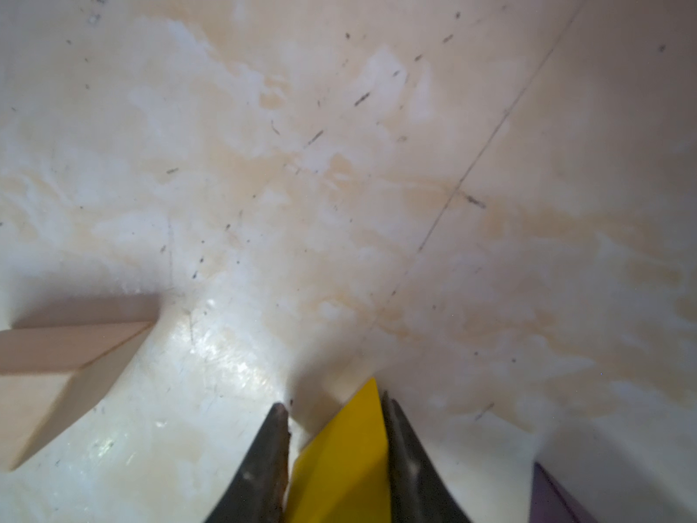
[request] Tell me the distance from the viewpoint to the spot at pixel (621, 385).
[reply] 9.6 cm
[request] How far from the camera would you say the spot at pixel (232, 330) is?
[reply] 9.6 cm
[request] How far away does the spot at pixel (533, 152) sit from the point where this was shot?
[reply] 8.4 cm
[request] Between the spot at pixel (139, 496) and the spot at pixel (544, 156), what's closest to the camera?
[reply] The spot at pixel (544, 156)
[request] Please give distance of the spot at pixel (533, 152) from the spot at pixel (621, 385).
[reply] 7.3 cm
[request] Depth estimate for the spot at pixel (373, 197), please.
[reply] 8.8 cm
